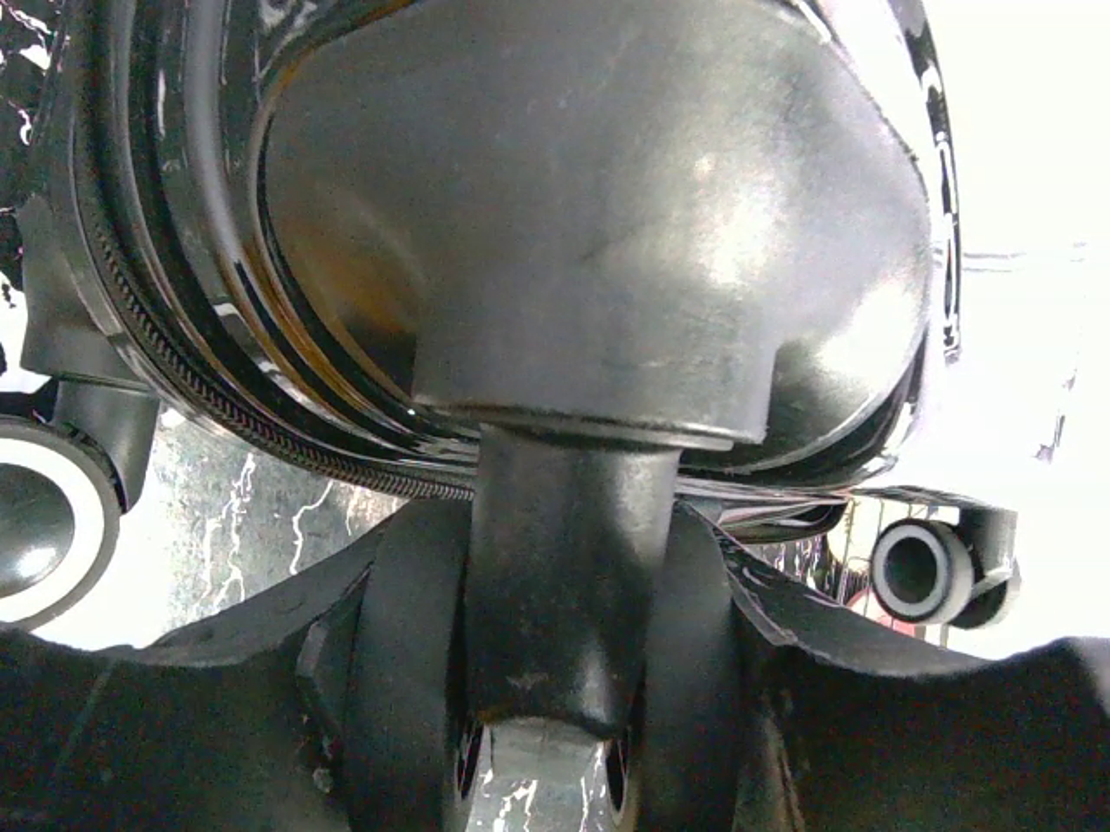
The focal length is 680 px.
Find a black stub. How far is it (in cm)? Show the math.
Pixel: (564, 522)
Opposite edges: (541, 716), (581, 447)
Size in pixels = √((581 - 541)² + (716 - 447)²) = 272 px
Physical size ≈ 3.8 cm
Depth = focal length · physical size / size in pixels = 680 · 3.8 / 272 = 9.5 cm
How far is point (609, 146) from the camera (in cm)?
7.4
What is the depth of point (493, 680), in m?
0.093
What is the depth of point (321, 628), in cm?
7.4
